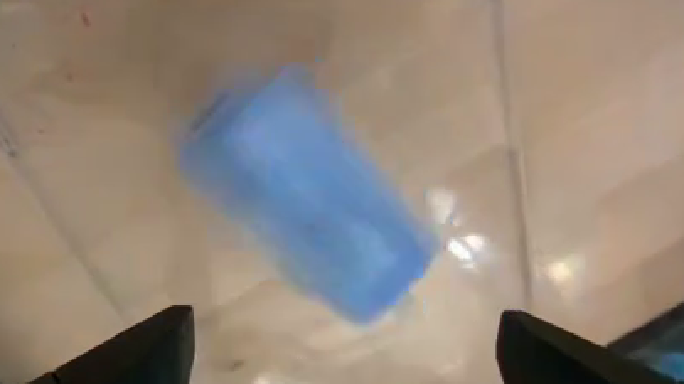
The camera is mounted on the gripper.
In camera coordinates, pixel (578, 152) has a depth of eight inches.
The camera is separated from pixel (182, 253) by seven inches.
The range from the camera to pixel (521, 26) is seven inches.
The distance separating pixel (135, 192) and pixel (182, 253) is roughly one inch.
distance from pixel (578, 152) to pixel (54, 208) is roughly seven inches
